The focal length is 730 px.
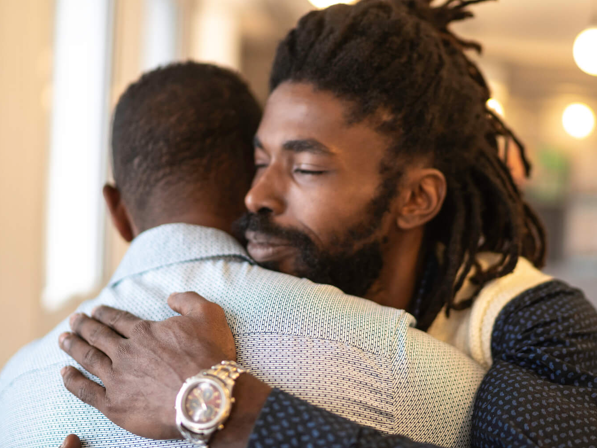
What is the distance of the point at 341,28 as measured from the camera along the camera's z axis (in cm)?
137

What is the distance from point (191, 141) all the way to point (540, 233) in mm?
863

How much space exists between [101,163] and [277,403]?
2.83 m

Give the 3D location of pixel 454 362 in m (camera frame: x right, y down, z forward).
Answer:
(0.23, 0.20, 1.04)

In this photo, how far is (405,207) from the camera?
1431mm

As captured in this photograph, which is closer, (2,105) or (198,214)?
(198,214)

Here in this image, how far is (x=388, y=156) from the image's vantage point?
1372 mm

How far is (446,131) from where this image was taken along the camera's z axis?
4.79 feet

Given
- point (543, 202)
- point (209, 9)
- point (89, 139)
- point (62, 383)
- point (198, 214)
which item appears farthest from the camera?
point (543, 202)

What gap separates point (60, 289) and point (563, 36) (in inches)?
228

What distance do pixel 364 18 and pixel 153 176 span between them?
1.63ft

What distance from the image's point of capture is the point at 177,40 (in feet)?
17.1

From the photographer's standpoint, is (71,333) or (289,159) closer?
(71,333)

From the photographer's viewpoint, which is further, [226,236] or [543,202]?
[543,202]

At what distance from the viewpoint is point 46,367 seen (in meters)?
1.06

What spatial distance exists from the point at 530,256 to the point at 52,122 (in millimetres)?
2298

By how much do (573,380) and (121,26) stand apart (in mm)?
2991

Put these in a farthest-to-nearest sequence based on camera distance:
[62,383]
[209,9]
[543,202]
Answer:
[543,202] → [209,9] → [62,383]

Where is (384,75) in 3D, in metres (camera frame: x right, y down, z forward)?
(0.16, -0.28, 1.35)

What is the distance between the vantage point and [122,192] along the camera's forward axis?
136 cm

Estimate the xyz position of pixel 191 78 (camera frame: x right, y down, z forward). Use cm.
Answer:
(-20, -27, 136)

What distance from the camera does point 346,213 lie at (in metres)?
1.33

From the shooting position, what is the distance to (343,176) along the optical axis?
1325 millimetres
